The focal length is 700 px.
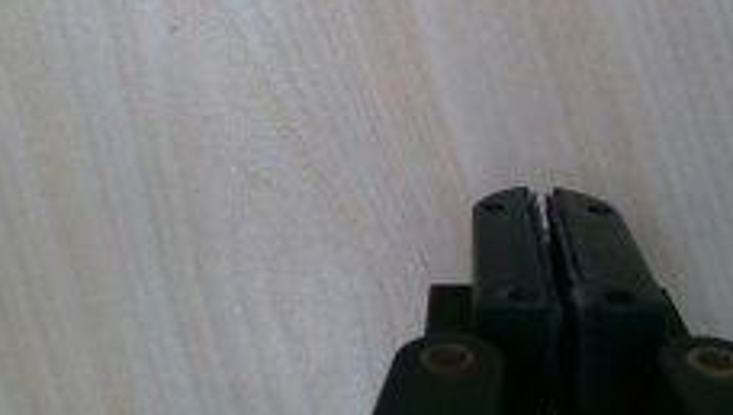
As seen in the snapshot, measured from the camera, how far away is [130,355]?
5.27 inches

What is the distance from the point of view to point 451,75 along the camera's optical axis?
119 millimetres

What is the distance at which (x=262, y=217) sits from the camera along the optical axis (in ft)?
0.418

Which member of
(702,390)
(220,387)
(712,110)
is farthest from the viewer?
(220,387)

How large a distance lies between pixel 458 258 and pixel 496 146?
2.1cm

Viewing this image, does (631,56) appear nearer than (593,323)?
No

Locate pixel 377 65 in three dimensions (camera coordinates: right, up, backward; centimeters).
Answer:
(0.2, 2.5, -12.1)

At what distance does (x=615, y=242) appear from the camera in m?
0.085

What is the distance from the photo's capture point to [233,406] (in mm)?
131

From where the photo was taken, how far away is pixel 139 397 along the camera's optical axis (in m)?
0.134

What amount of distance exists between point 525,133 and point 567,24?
0.065ft

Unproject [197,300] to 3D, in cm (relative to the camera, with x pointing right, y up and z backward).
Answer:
(-3.0, -1.7, -13.1)

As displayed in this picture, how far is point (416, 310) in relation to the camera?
123mm

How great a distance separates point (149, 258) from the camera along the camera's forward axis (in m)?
0.132

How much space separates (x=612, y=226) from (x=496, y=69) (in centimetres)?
4.0

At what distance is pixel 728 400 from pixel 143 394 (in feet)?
0.345

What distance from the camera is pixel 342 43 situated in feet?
0.401

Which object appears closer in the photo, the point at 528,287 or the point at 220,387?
the point at 528,287

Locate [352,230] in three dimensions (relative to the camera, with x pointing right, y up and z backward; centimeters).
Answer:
(-0.2, -0.4, -12.4)

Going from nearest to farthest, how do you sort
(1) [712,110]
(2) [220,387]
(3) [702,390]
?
(3) [702,390], (1) [712,110], (2) [220,387]

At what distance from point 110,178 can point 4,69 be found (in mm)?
27

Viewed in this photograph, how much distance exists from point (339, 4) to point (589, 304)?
7.2 centimetres

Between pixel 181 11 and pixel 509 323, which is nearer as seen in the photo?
pixel 509 323
